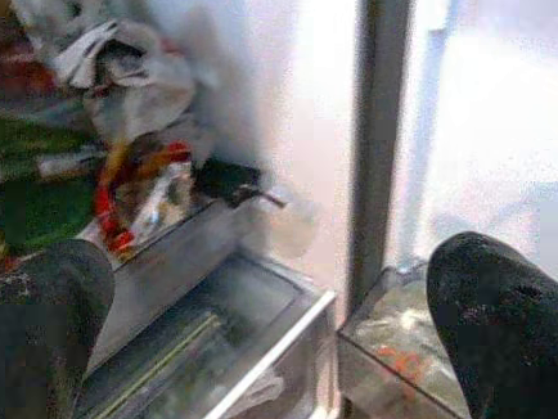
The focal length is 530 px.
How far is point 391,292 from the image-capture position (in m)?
0.47

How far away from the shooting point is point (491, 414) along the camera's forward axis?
7.9 cm

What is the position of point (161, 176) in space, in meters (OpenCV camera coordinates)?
(-0.114, -0.031, 0.505)

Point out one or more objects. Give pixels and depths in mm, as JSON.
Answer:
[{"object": "drawer", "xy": [205, 410], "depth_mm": 509}]

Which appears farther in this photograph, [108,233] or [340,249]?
[340,249]

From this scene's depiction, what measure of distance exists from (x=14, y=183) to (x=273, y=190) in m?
0.25

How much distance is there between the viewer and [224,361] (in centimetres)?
55.6

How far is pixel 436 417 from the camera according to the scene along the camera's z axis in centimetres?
41.2

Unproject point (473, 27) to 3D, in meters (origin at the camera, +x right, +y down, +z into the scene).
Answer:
(0.124, -0.116, 0.357)

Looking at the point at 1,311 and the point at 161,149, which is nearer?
the point at 1,311

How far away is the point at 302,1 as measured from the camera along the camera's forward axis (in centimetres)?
42.9

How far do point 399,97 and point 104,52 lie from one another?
0.834 ft

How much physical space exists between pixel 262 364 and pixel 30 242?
0.863 ft

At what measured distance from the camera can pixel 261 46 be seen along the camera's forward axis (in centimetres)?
47.6

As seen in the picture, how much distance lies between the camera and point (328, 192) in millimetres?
522

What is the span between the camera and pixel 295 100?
1.593 ft

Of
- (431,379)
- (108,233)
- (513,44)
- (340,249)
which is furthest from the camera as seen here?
(340,249)

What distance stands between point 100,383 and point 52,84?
30.6 centimetres
